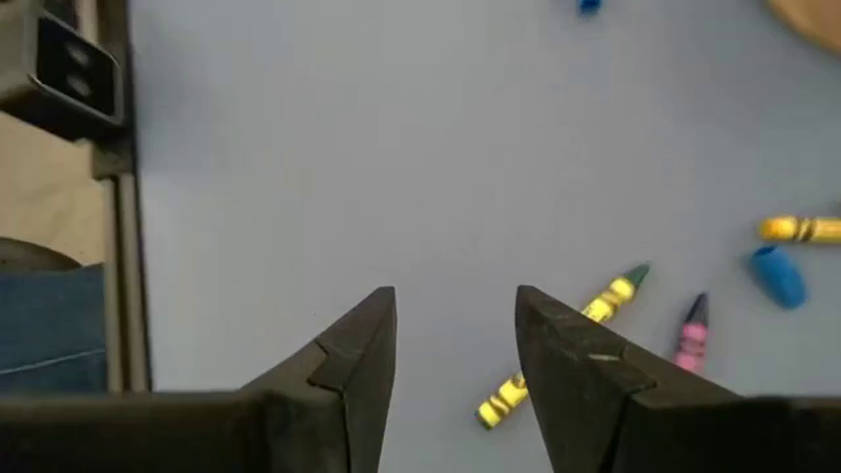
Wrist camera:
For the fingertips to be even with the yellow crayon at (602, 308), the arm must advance 5 centimetres.
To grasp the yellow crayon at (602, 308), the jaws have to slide right.
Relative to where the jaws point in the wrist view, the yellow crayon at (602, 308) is 3 centimetres down.
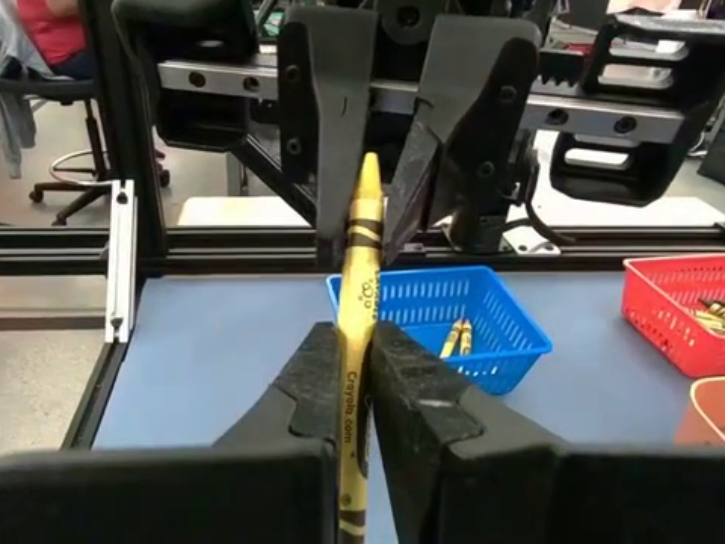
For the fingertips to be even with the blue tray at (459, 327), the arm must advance 31 centimetres.
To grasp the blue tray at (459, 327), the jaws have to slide right.
